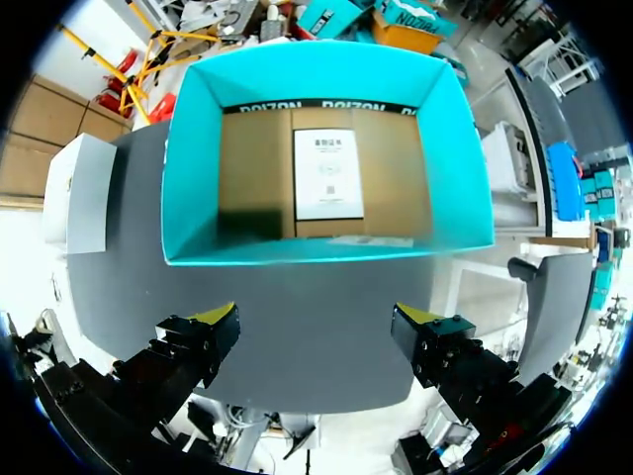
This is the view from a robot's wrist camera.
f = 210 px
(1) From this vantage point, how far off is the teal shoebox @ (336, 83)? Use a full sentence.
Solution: The distance between the lens and the teal shoebox @ (336, 83) is 27.5cm.
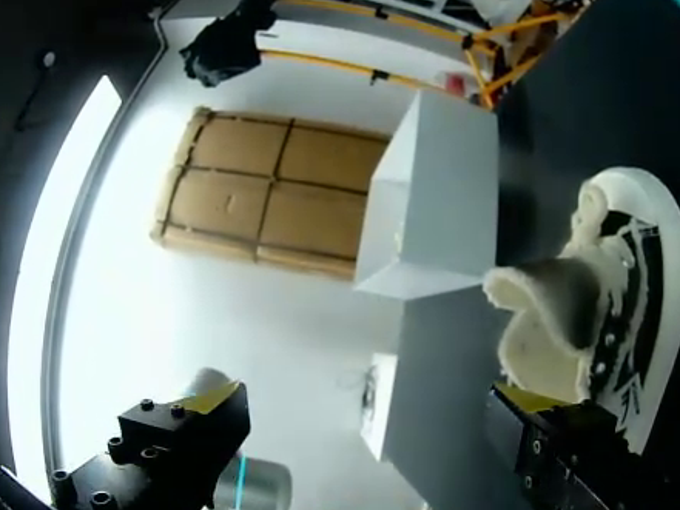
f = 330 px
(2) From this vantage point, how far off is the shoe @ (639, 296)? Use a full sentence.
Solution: The distance between the lens and the shoe @ (639, 296) is 13.1cm.
